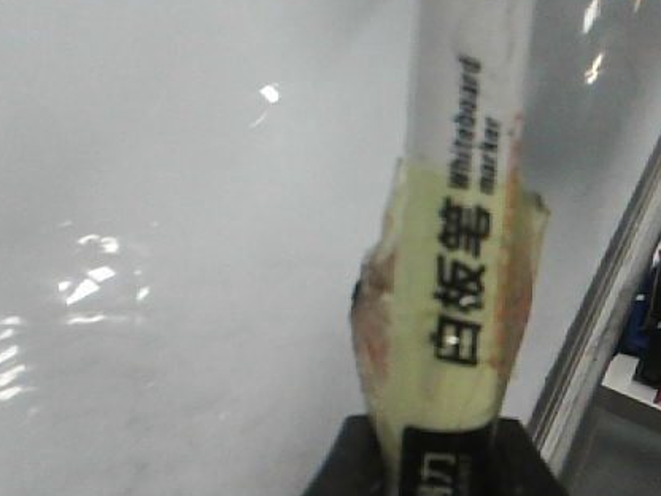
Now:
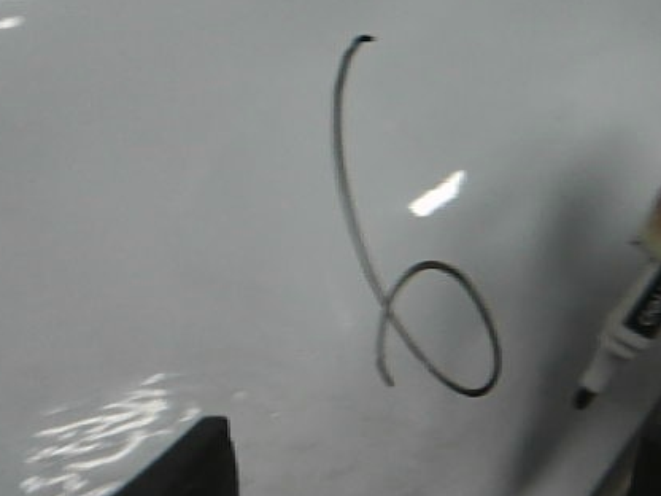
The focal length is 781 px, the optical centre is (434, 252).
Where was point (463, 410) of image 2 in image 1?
hidden
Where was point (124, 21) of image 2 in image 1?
out of view
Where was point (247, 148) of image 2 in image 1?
[27, 32]
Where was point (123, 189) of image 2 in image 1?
out of view
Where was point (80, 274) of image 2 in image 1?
out of view
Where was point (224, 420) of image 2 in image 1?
on the gripper
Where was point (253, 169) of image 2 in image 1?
[44, 60]
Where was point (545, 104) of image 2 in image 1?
out of view
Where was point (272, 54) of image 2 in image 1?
out of view
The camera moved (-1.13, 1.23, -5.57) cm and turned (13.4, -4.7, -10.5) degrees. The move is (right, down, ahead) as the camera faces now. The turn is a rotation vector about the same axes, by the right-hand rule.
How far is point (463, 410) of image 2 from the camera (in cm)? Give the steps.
Same point in image 1: hidden, so can't triangulate
Estimated depth ≈ 28.2 cm
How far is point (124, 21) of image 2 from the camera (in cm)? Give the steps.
Same point in image 1: out of view, so can't triangulate
Estimated depth ≈ 24.0 cm
